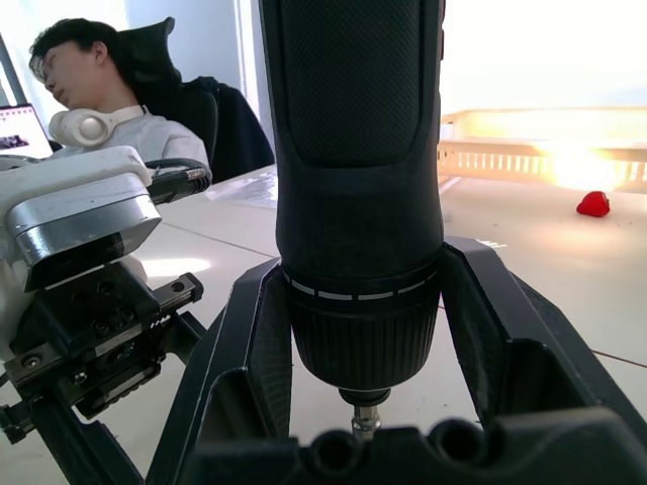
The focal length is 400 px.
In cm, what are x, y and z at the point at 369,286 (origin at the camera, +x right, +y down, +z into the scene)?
(0.9, 0.9, 7.8)

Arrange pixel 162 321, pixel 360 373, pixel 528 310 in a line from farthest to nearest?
pixel 162 321 → pixel 360 373 → pixel 528 310

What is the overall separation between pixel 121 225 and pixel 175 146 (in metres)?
0.814

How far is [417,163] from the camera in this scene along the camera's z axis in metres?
0.072

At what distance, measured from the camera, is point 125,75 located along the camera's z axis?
88.6 cm

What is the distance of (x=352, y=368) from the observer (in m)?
0.089

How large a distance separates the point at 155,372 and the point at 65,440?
0.189 ft

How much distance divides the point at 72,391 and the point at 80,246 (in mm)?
64

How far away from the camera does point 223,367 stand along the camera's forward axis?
6.2cm

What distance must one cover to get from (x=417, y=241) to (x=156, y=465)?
0.187 feet

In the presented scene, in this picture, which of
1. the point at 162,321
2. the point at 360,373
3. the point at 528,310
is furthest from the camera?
the point at 162,321

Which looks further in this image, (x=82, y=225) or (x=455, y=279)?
(x=82, y=225)

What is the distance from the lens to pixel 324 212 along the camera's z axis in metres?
0.074

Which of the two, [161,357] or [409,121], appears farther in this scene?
[161,357]

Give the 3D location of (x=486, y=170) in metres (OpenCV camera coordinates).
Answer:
(0.203, -0.089, 0.490)

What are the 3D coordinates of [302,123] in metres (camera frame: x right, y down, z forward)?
(-0.004, -0.021, 0.070)

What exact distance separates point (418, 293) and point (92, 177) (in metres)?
0.098

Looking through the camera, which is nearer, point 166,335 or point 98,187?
point 98,187

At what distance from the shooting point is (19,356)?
133mm

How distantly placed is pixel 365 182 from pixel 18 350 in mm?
145

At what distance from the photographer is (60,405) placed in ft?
0.416

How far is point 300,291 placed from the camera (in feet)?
0.278

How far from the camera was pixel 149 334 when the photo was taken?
6.57 inches
